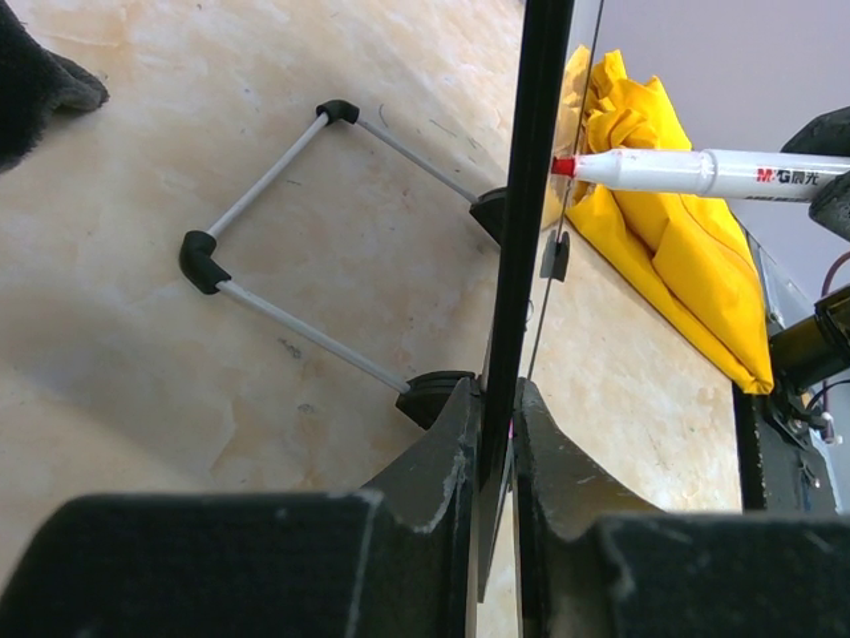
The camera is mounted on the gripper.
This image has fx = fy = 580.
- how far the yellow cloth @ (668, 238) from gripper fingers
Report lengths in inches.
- 12.8 in
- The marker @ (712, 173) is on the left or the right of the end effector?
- right
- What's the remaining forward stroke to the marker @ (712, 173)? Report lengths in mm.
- 18 mm
